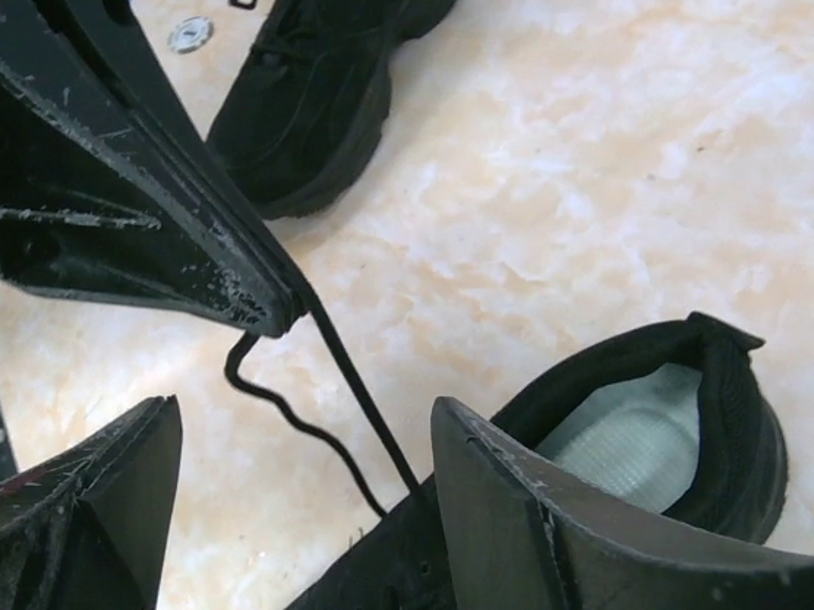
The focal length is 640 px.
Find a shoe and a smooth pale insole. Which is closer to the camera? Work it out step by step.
Shoe: at (293, 138), depth: about 36.3 cm
Smooth pale insole: at (625, 443), depth: about 22.1 cm
Compare the depths: 22.1 < 36.3
Closer to the camera: smooth pale insole
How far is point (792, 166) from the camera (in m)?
0.321
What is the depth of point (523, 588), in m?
0.085
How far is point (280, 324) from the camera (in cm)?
14.5
